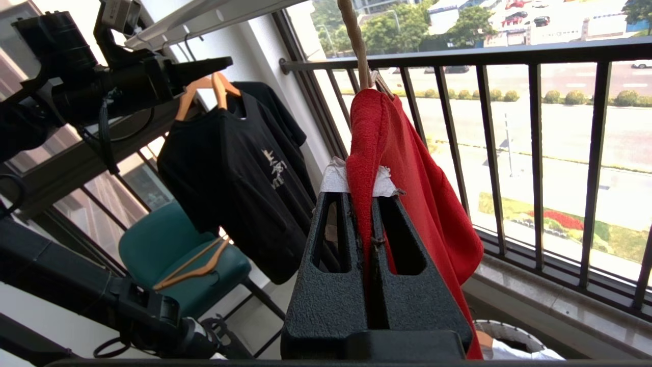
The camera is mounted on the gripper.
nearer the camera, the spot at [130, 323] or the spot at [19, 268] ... the spot at [19, 268]
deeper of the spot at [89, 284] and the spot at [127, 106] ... the spot at [89, 284]
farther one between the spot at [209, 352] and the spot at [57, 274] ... the spot at [209, 352]
